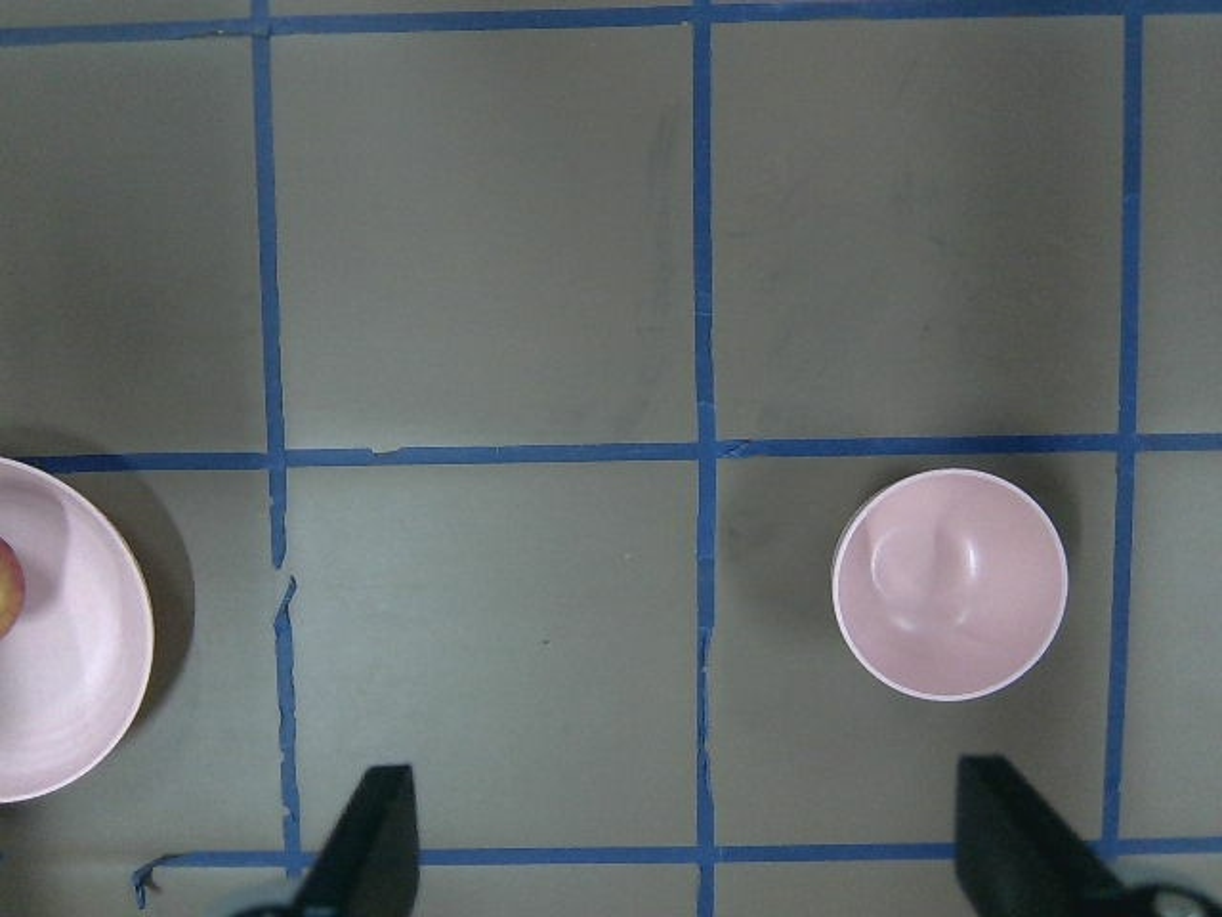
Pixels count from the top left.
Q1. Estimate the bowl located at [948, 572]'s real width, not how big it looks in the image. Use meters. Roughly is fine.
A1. 0.12 m

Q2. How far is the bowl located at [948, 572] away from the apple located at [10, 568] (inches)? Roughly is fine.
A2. 20 in

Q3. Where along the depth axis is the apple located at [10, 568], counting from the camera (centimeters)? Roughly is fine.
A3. 48 cm

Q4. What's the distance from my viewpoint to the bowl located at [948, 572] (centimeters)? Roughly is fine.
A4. 50 cm

